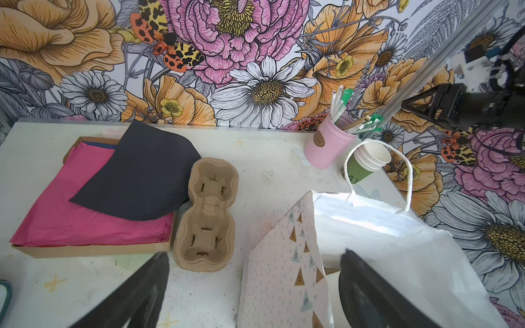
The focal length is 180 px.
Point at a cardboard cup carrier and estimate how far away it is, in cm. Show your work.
Location: (207, 216)
Edge pixels: (196, 271), (225, 161)
Span in pixels = sqrt((225 - 196)^2 + (271 - 161)^2) = 114 px
Physical span: about 21.5 cm
Distance from the camera = focal length * physical span / span in pixels = 180 * 21.5 / 114 = 33.9 cm
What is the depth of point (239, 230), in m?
0.425
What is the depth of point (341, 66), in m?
0.578
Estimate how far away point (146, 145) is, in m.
0.413
